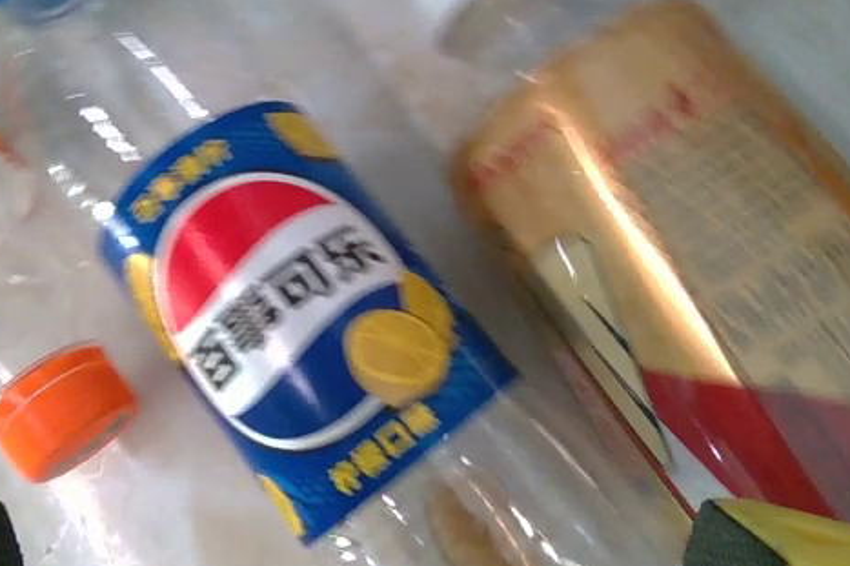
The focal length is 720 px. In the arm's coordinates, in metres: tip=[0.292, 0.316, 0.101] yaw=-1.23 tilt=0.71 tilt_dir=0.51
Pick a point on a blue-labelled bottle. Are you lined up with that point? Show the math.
Blue-labelled bottle: pixel (479, 554)
Spot straight below the gripper: (380, 514)
Error right in the image ≈ 0.017 m
Error up in the image ≈ -0.014 m
Image right, in the arm's axes = (cos(yaw), sin(yaw)) = (cos(-1.23), sin(-1.23)) = (0.334, -0.942)
Image up, in the arm's axes = (-sin(yaw), cos(yaw)) = (0.942, 0.334)
Move = error right × image right + error up × image up = 0.017 × (0.334, -0.942) + (-0.014) × (0.942, 0.334) = (-0.008, -0.021) m
Target = tip + move = (0.292, 0.316) + (-0.008, -0.021) = (0.284, 0.295) m
Distance to move = √((-0.008)² + (-0.021)²) = 0.022 m
Lined up (within 0.02 m)? 0.022 ≥ 0.02, so no
